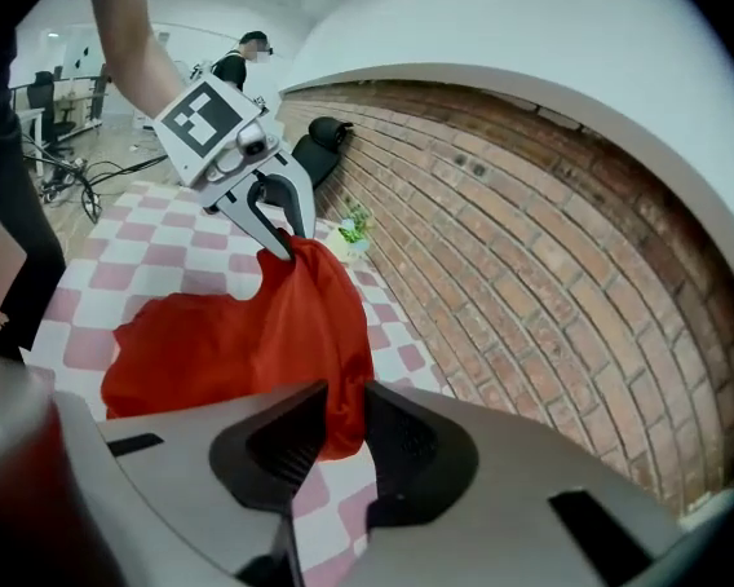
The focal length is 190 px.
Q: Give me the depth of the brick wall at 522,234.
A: 373 mm, roughly.
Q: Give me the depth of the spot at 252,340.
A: 264 mm, roughly.
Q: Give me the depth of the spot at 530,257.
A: 363 mm, roughly.
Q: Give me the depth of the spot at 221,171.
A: 132 mm, roughly.
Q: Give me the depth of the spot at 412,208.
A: 593 mm, roughly.
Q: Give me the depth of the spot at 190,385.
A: 178 mm, roughly.
